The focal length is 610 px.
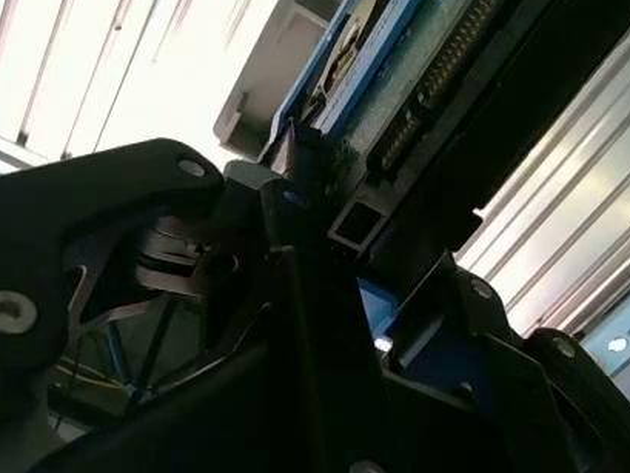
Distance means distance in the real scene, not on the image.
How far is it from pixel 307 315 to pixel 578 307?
587 mm

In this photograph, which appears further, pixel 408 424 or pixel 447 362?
pixel 447 362

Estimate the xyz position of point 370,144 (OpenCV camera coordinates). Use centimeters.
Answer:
(1.1, -1.9, 12.3)

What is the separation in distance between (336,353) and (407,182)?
0.05 m

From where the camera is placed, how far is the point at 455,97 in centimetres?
11.1

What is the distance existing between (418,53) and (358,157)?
0.94 inches

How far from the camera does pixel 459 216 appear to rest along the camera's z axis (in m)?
0.12

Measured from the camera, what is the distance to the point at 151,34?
1.578 ft

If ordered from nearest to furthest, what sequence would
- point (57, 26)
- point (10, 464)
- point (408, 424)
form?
1. point (10, 464)
2. point (408, 424)
3. point (57, 26)

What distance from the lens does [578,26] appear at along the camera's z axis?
0.333 ft

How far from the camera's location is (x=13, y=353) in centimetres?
6.7

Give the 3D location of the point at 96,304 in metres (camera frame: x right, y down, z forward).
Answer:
(-0.037, 0.011, 0.103)

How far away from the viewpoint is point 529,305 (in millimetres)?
611

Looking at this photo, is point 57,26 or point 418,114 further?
point 57,26

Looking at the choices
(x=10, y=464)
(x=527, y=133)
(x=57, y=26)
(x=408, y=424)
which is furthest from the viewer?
(x=57, y=26)

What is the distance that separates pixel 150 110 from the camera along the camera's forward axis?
51.6cm

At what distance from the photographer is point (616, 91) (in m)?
0.49

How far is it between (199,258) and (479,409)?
56 mm

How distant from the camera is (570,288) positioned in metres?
0.60

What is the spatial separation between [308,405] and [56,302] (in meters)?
0.03

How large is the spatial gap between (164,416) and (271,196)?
0.184 feet

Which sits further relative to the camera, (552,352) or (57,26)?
(57,26)

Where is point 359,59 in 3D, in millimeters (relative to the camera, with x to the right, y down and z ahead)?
(11, -45, 154)
